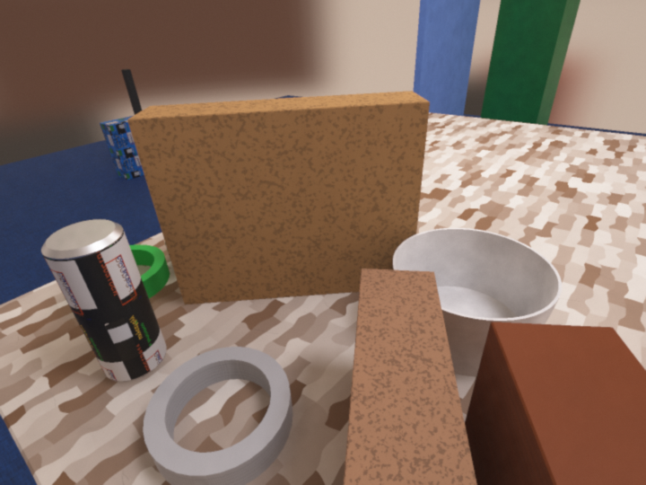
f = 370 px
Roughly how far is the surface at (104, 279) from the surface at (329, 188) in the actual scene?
196 mm
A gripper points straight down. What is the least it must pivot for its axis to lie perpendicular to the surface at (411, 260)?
83°
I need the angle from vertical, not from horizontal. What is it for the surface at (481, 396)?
0°
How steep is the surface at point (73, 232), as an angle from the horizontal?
0°
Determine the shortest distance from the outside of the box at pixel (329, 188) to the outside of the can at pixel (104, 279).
51 mm
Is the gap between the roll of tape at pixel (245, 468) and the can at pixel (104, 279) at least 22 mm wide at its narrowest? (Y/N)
Y
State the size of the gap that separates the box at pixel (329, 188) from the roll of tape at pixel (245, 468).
89 mm
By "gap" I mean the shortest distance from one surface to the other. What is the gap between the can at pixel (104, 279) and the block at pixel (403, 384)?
176 mm
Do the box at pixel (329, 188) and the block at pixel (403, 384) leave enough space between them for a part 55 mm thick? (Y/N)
Y
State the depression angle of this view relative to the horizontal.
31°
